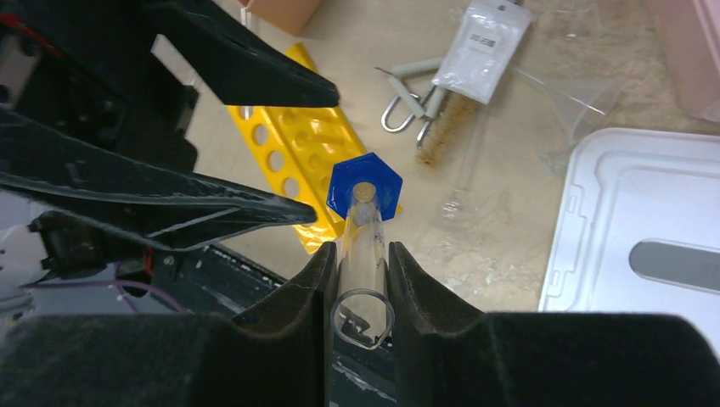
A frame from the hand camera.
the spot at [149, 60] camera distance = 174 millimetres
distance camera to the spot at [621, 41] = 321 millimetres
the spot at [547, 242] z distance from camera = 362 millimetres
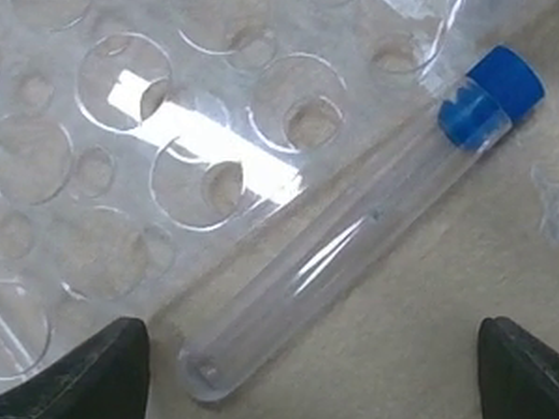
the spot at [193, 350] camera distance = 156 millimetres
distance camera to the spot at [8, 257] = 160 millimetres
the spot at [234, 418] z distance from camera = 155 millimetres
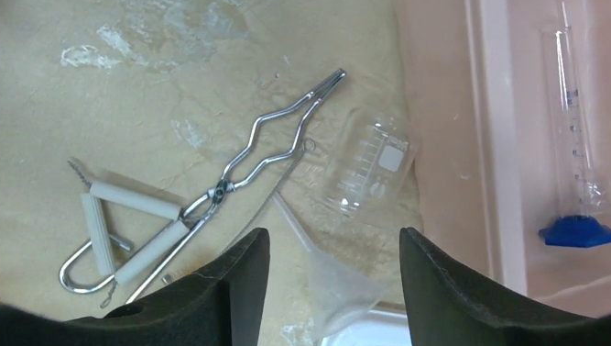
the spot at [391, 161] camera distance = 301 millimetres
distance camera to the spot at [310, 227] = 298 millimetres
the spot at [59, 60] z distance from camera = 261 millimetres
